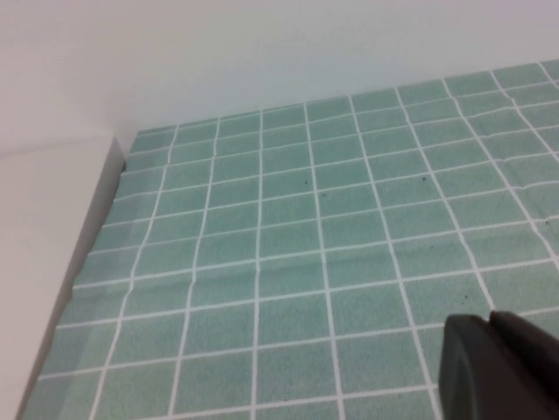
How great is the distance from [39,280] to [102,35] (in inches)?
9.92

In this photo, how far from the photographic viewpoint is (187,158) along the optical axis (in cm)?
54.4

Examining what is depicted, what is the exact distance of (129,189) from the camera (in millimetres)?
521

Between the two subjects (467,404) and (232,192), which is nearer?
(467,404)

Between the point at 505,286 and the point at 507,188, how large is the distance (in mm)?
107

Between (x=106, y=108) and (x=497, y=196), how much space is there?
41.1 cm

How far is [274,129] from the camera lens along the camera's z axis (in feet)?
1.833

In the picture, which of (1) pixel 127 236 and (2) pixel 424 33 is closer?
(1) pixel 127 236

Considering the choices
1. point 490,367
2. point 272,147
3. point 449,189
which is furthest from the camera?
point 272,147

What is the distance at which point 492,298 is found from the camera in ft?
1.105

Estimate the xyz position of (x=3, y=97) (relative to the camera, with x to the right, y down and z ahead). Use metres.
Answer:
(-0.297, -0.125, 0.573)

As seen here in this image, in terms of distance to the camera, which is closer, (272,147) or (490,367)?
(490,367)

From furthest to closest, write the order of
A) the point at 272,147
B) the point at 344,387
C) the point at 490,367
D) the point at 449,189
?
the point at 272,147 > the point at 449,189 > the point at 344,387 > the point at 490,367

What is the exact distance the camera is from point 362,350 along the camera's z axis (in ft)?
1.062

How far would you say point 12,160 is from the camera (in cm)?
59.9

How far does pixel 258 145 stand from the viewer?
21.23 inches

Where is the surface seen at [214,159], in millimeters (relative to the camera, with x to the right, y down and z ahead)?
(-68, -55, 534)

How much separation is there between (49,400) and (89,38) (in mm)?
352

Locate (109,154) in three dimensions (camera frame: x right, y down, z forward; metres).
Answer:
(-0.185, -0.065, 0.575)

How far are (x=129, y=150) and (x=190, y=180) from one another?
0.142 metres

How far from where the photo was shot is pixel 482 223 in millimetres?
393

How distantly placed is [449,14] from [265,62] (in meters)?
0.188

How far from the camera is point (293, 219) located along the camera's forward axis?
1.437 feet
